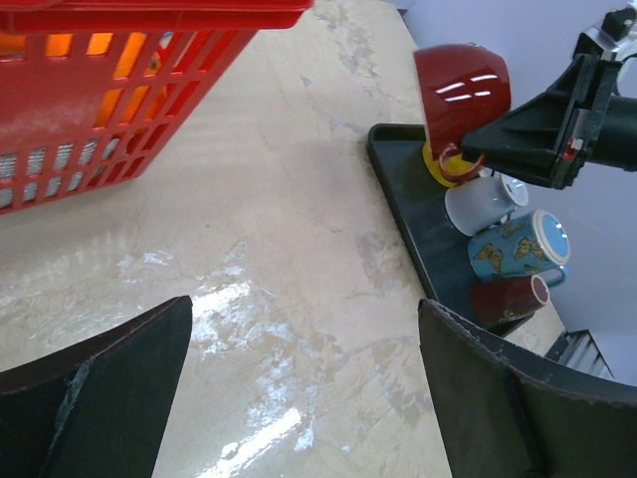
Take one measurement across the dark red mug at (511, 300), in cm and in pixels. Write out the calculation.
True size ≈ 5.8 cm
Endpoints: (507, 278), (515, 319)
Apparent size = √((515 − 507)² + (319 − 278)²) = 42 px
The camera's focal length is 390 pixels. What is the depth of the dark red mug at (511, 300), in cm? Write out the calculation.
Depth = focal length × true size / apparent size = 390 × 5.8 / 42 = 53.9 cm
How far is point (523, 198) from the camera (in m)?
0.569
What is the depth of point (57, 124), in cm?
20.0
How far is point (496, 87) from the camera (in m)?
0.351
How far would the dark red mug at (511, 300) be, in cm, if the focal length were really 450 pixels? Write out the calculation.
Depth = focal length × true size / apparent size = 450 × 5.8 / 42 = 62.1 cm
